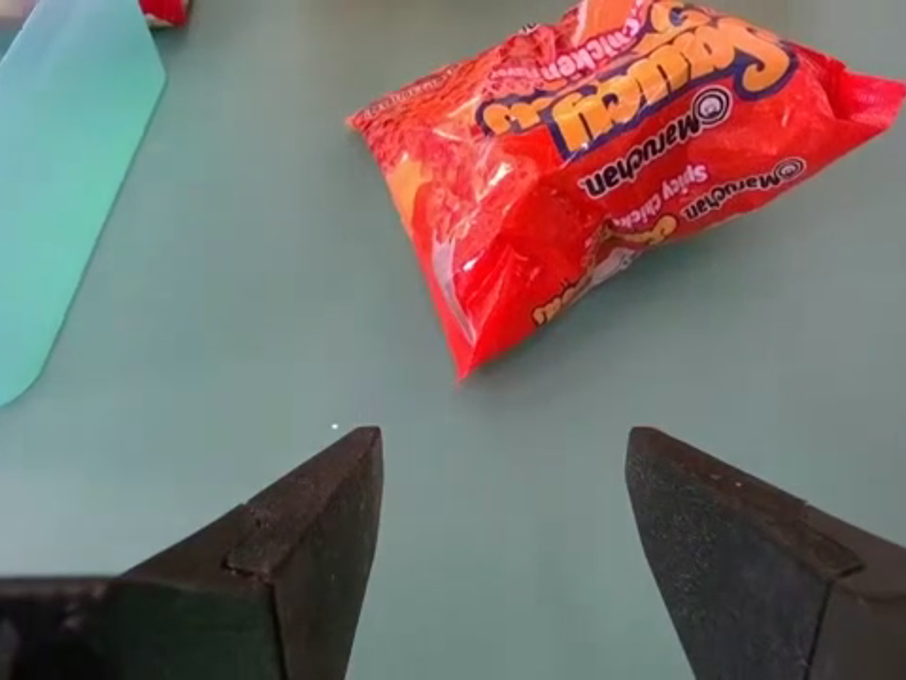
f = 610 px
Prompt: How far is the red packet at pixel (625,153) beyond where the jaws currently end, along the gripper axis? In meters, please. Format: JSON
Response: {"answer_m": 0.075}

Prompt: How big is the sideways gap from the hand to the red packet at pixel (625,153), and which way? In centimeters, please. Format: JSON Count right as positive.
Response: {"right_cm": 3.7}

